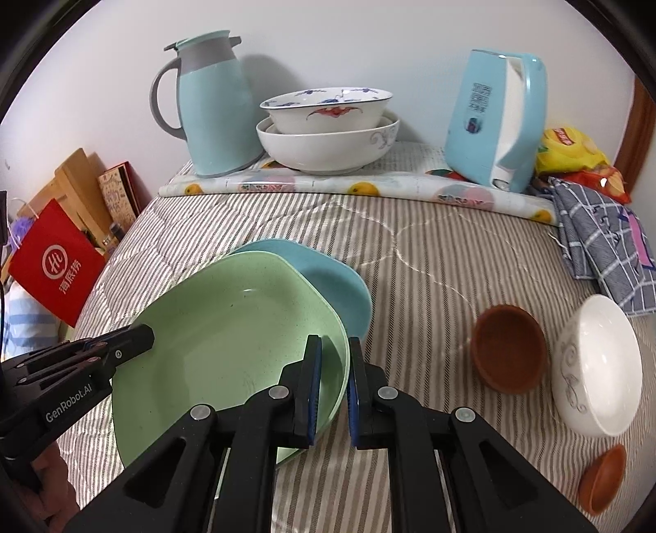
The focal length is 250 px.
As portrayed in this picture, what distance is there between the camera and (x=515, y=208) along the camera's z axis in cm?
25.0

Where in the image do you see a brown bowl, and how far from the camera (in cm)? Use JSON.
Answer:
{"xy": [509, 349], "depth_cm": 16.2}

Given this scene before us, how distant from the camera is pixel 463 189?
259 mm

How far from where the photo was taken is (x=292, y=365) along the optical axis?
0.100m

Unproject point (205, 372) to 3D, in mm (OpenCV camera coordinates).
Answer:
(-85, 62, 145)

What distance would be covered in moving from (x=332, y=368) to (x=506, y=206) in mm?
288

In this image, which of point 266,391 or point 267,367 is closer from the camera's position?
point 266,391

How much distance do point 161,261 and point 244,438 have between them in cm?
28.5

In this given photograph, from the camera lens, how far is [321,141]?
0.241 metres

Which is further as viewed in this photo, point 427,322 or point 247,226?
point 247,226

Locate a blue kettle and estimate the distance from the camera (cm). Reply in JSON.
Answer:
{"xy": [492, 119], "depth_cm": 21.8}

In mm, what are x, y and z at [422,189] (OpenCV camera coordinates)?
(105, -105, 268)

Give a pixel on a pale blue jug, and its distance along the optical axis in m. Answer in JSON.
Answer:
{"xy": [213, 106], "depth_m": 0.270}

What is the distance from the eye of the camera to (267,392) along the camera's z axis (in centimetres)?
7.7

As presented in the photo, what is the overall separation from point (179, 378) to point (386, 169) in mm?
346

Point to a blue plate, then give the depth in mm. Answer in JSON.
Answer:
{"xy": [328, 287], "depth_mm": 186}

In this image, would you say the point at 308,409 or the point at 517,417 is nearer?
the point at 308,409

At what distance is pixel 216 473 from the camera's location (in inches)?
2.04

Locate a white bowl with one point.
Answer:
(595, 369)

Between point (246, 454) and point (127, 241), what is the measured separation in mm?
396

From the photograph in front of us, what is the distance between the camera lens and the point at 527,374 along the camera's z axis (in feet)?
0.452

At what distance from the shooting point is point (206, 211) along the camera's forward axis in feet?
0.997
